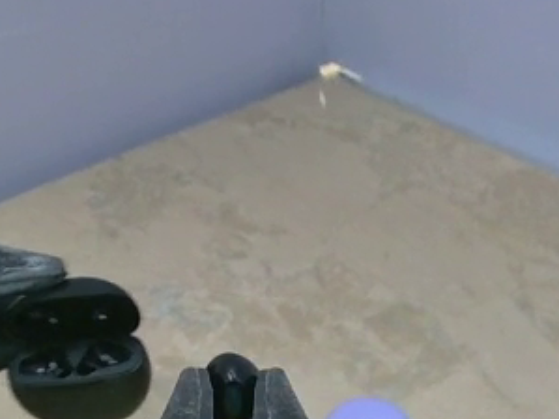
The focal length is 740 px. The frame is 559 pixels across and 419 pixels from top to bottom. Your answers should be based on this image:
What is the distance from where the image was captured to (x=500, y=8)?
66.8cm

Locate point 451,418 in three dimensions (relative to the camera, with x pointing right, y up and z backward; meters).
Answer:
(0.100, -0.121, -0.421)

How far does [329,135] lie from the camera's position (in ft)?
2.362

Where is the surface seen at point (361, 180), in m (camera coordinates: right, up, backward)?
(0.070, 0.023, -0.649)

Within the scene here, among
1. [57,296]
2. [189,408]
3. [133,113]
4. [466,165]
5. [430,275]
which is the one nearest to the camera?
[189,408]

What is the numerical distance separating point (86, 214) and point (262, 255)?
6.57 inches

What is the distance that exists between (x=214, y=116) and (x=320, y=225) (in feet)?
0.890

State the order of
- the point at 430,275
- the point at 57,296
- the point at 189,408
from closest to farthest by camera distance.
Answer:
1. the point at 189,408
2. the point at 57,296
3. the point at 430,275

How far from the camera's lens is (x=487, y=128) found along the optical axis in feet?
2.363

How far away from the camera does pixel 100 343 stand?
252 millimetres

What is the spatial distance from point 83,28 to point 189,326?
1.065 feet

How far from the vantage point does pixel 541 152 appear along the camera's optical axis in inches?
26.67

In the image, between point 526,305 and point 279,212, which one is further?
point 279,212

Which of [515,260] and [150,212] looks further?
[150,212]

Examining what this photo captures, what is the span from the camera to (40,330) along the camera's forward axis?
251 millimetres

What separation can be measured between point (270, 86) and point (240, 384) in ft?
2.437

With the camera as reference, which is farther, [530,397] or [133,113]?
[133,113]

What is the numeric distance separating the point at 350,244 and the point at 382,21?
314 millimetres

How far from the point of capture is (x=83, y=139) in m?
0.721

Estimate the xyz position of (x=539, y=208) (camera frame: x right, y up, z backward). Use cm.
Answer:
(20.6, -0.1, -59.9)

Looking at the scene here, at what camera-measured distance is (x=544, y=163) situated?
26.41 inches

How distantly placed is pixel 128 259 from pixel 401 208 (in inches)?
8.79

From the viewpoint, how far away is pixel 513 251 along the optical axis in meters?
0.554
